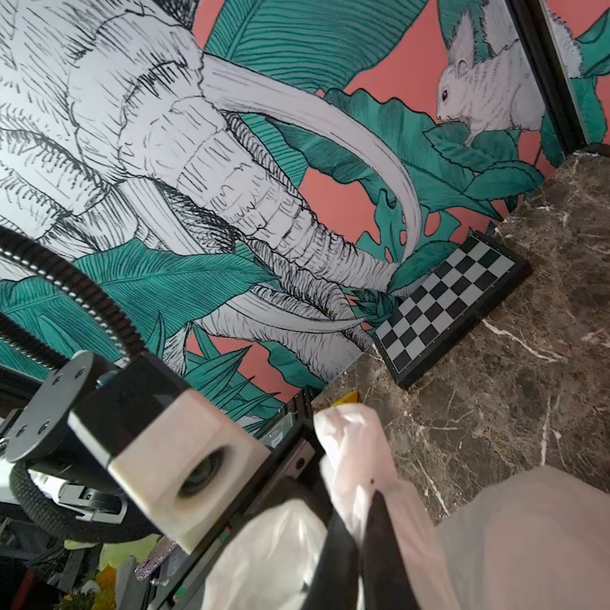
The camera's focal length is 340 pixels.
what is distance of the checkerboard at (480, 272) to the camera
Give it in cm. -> about 58.6 cm
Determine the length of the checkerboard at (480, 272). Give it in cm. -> about 27.4 cm
